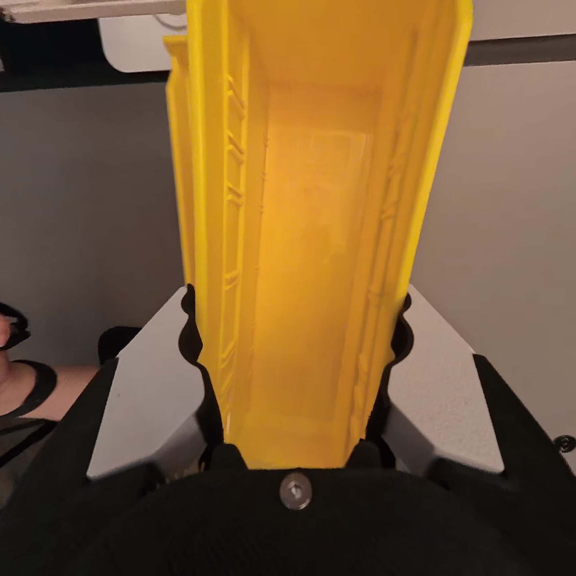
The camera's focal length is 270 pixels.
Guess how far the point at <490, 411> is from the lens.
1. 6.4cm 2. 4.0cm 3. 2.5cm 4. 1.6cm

1

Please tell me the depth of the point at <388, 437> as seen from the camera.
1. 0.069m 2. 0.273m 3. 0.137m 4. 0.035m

1

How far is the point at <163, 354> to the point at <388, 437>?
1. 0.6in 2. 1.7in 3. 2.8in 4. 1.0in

3

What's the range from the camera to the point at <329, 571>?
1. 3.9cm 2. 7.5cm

1

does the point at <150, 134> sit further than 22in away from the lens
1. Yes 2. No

2

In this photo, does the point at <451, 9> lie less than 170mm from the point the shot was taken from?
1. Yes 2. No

1

